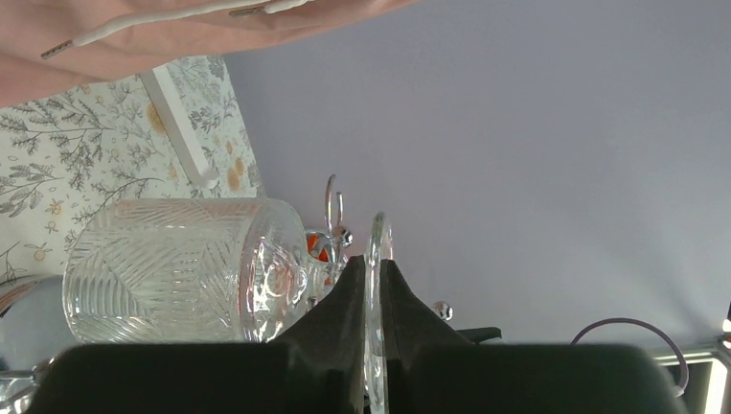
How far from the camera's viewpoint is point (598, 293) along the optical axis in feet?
3.02

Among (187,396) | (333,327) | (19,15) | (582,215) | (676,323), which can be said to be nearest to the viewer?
(187,396)

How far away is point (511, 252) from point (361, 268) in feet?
2.76

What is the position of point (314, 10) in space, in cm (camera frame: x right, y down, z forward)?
(-3.7, -14.4, 30.2)

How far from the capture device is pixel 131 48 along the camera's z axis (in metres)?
0.32

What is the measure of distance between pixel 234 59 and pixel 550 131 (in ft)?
2.02

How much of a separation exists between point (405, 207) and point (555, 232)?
328 mm

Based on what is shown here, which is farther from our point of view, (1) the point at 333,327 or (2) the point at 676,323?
(2) the point at 676,323

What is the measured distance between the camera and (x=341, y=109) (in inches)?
32.02

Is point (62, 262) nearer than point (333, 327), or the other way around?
point (333, 327)

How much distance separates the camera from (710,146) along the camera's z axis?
2.523 feet

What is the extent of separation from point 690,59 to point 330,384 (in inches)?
36.96

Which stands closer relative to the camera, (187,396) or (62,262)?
(187,396)

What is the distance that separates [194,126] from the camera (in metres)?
0.59

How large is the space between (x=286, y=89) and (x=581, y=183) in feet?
2.04

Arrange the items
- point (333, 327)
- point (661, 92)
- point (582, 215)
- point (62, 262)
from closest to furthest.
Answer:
point (333, 327) < point (62, 262) < point (661, 92) < point (582, 215)

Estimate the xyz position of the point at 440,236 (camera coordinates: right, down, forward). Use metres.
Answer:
(0.165, 0.064, 0.900)

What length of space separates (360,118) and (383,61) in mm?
115

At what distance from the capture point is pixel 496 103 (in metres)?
0.78

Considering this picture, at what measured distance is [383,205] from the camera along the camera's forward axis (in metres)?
0.88

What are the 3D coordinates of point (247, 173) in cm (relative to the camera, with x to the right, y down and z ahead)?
(-20.7, -5.8, 73.5)

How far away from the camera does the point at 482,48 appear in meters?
0.75

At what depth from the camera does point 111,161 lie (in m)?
0.42
